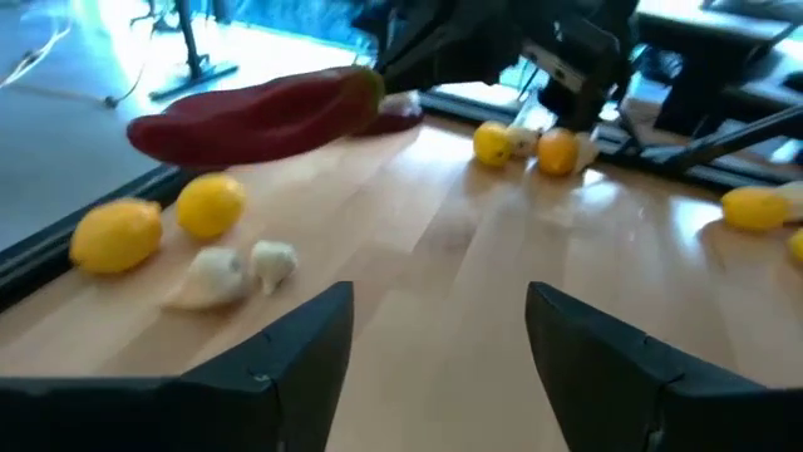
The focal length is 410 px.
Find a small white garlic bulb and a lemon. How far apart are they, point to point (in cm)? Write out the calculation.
Small white garlic bulb: at (274, 261), depth ≈ 32.7 cm
Lemon: at (118, 231), depth ≈ 31.5 cm
Offset in the image plane ≈ 12.1 cm
Depth offset = 32.7 - 31.5 = 1.2 cm
Distance = √(offset in the image plane² + depth offset²) = √(12.1² + 1.2²) = 12.2 cm
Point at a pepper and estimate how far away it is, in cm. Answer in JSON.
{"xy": [264, 123], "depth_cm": 19.0}
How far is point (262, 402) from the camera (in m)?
0.056
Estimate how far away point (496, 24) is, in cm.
22.9
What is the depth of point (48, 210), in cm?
164.0
